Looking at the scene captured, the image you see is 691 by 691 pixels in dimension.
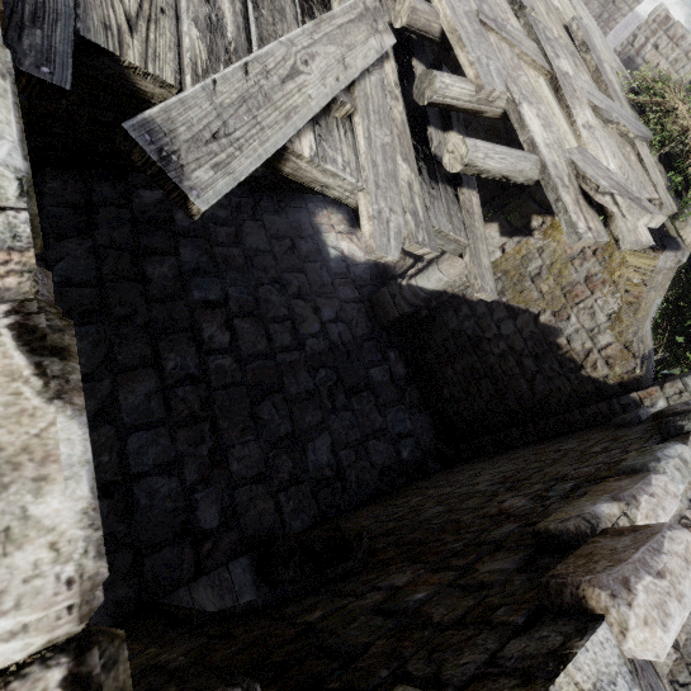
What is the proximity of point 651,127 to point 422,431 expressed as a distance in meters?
8.01

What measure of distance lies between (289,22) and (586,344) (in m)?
7.87

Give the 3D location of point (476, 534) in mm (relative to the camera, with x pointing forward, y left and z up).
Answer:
(3523, -1096, -1578)

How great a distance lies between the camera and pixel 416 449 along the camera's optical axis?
10.5m

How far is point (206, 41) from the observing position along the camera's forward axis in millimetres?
2575

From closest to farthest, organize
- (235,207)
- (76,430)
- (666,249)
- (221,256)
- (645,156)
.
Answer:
(76,430), (645,156), (666,249), (221,256), (235,207)

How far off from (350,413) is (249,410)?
2533 millimetres

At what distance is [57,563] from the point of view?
744 mm

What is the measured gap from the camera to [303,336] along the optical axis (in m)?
10.2

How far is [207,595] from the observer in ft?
22.1

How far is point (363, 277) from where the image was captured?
40.5ft

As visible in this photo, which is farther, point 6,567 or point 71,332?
point 71,332

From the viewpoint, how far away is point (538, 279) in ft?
29.3

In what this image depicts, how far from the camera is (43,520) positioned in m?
0.75

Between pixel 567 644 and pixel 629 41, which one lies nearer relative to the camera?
pixel 567 644

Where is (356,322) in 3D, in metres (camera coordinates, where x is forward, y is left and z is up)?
(11.36, -0.31, 0.67)

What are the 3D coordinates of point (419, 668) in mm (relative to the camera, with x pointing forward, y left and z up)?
(1709, -294, -1292)

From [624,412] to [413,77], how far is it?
6410 millimetres

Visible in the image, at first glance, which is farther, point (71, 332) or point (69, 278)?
point (69, 278)

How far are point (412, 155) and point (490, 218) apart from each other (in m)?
5.00

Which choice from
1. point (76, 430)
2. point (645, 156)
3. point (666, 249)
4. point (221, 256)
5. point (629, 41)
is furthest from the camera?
point (629, 41)

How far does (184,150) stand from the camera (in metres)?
2.22

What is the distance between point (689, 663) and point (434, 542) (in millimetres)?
7729
